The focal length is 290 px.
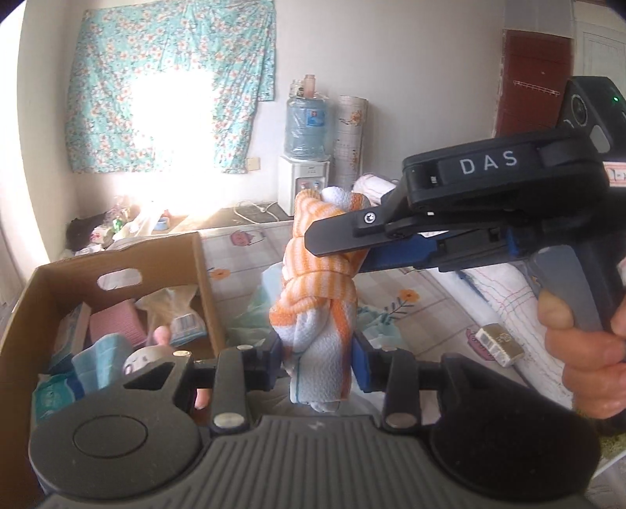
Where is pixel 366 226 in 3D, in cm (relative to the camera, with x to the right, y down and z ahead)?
(2.4, -1.9, 13.5)

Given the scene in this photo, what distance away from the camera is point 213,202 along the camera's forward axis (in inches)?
74.73

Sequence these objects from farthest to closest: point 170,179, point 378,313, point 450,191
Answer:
1. point 170,179
2. point 378,313
3. point 450,191

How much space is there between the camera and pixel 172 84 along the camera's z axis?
136.9cm

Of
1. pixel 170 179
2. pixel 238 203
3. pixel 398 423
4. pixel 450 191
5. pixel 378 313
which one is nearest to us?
pixel 398 423

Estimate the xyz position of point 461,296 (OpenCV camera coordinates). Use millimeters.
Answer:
(269, 53, 493)

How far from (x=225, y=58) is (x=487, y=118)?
2.48m

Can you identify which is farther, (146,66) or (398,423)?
(146,66)

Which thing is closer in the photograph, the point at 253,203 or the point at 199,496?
the point at 199,496

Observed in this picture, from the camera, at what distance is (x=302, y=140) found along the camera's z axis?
1.68 meters

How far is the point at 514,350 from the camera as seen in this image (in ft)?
1.16

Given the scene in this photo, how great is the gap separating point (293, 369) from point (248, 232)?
0.56m

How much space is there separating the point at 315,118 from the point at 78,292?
1.61 m

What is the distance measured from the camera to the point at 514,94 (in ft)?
6.52

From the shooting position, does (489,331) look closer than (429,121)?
Yes

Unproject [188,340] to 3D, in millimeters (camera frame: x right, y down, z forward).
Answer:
(-165, 95, 346)

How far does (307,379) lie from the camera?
0.13m

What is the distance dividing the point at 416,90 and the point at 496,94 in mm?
1151

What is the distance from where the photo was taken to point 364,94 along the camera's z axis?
1.81 metres

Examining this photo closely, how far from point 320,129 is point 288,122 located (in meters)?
0.20

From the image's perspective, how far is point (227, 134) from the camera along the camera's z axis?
5.517ft

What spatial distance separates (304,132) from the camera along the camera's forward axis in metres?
1.65

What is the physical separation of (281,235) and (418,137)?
6.623ft
